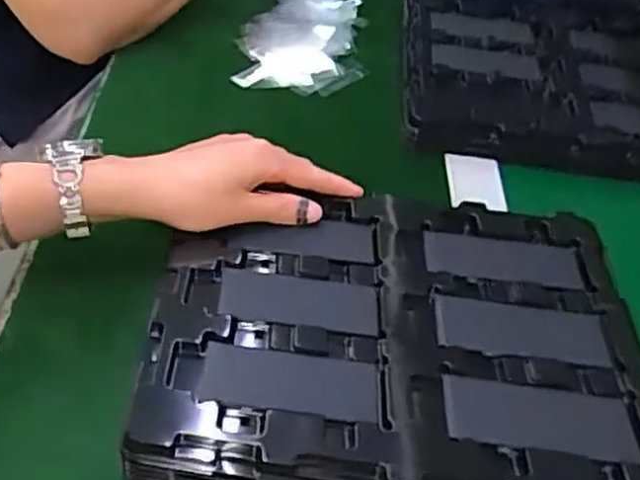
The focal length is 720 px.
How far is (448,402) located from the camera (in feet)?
1.334

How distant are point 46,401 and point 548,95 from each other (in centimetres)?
48.4

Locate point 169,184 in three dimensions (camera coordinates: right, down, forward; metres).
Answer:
(-0.096, -0.035, 0.445)

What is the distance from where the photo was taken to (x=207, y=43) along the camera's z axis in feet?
2.266

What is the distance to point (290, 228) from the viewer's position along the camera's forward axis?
1.601 ft

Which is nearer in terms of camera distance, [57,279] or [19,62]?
[57,279]

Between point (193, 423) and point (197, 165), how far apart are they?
0.171 meters

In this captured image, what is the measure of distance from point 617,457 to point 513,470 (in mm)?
55

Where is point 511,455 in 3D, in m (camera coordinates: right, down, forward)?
(0.090, 0.106, 0.390)

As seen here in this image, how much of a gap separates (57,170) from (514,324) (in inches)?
11.34

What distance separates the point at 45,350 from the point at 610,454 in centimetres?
31.4

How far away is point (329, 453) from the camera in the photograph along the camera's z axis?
14.51 inches

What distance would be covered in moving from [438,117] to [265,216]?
20.1cm

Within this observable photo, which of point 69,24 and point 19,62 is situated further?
point 19,62

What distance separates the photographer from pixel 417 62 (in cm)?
65.1

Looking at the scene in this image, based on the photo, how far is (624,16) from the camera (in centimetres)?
77.2

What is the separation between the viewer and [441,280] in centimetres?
46.8

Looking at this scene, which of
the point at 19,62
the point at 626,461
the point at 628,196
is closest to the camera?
the point at 626,461

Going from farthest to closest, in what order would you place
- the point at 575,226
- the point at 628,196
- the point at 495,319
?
1. the point at 628,196
2. the point at 575,226
3. the point at 495,319

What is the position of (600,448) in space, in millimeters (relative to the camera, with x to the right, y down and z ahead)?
(135, 103, 400)

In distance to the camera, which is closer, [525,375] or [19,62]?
[525,375]

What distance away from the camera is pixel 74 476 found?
1.264 ft

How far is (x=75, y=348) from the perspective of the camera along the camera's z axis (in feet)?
1.439
